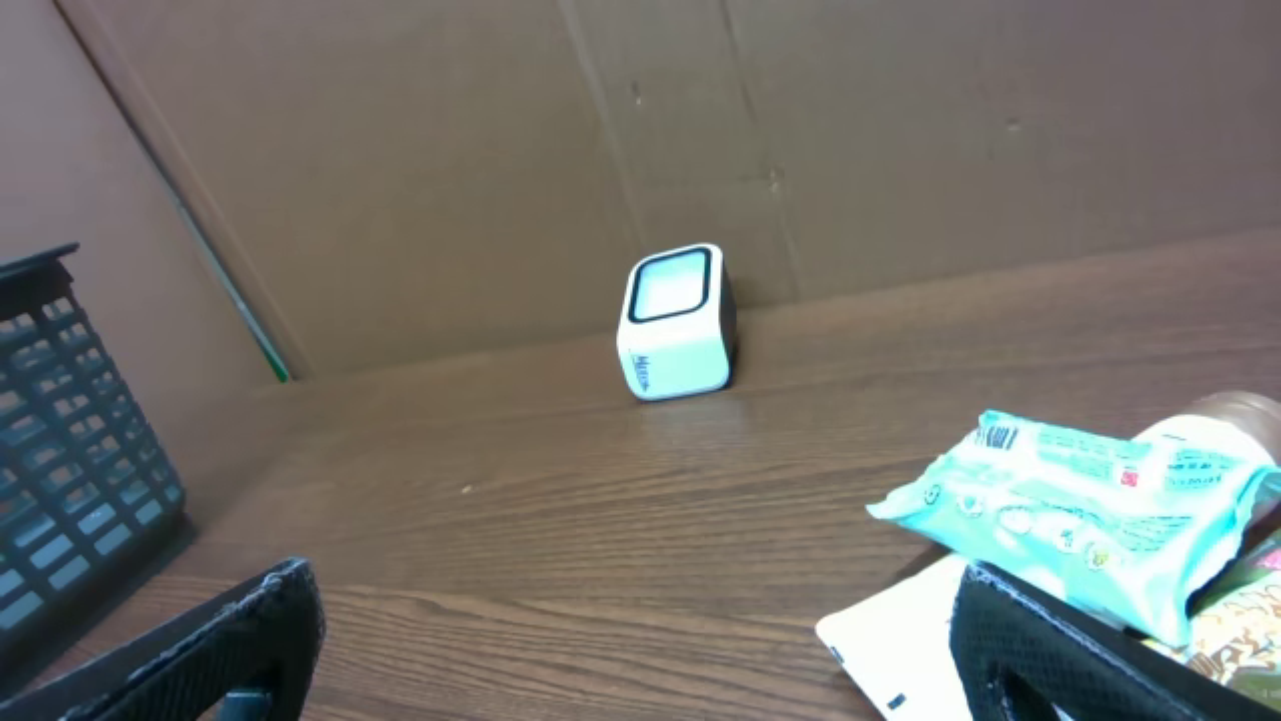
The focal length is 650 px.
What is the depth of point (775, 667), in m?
0.29
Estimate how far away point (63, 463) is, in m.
0.51
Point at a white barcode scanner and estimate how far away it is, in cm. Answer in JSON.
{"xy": [677, 319], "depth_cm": 53.3}
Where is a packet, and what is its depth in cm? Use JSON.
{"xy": [1109, 517], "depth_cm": 23.0}
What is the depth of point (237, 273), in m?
0.97
